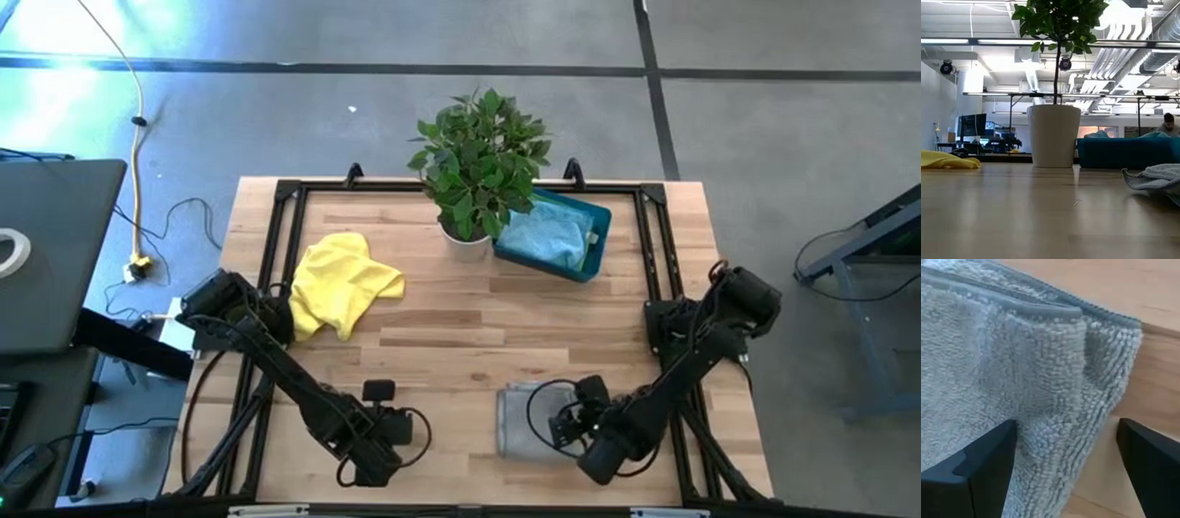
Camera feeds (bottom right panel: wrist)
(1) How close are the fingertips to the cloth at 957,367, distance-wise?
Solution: 63 mm.
